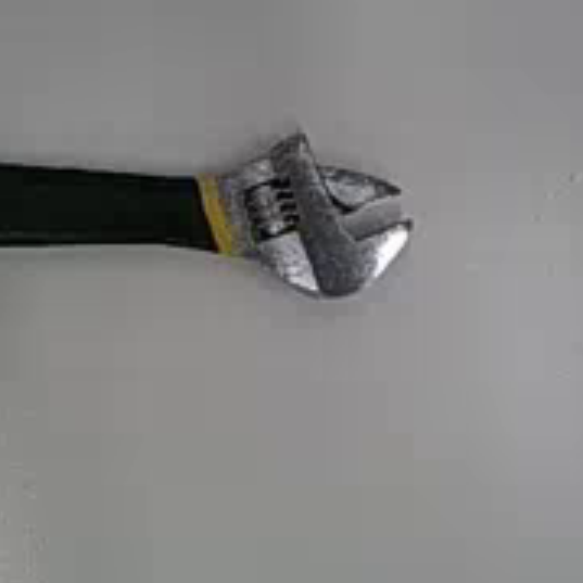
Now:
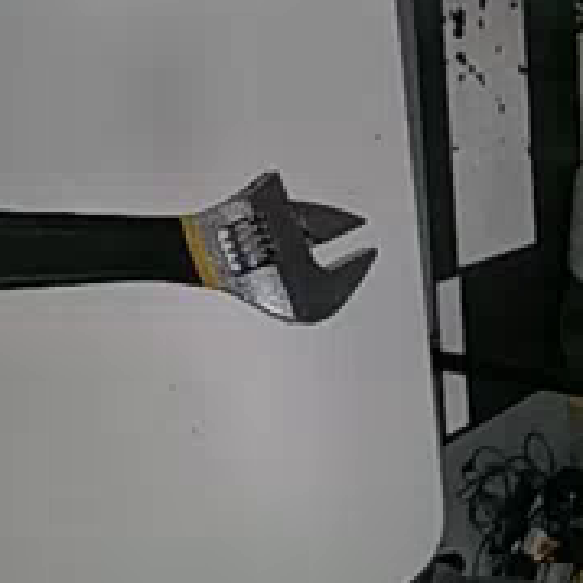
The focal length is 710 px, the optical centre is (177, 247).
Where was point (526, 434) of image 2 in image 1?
out of view
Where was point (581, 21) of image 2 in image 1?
out of view
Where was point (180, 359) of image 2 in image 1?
out of view
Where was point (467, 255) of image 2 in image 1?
out of view
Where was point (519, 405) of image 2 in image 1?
out of view
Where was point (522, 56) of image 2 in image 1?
out of view
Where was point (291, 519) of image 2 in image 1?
out of view
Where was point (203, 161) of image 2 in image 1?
out of view
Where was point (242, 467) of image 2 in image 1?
out of view
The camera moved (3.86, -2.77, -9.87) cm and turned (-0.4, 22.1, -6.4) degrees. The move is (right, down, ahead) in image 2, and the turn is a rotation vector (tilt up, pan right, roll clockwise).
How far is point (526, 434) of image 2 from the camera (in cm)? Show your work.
In image 1: out of view, so can't triangulate
Depth ≈ 210.4 cm
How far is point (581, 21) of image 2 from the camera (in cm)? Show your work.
In image 1: out of view, so can't triangulate
Depth ≈ 221.8 cm
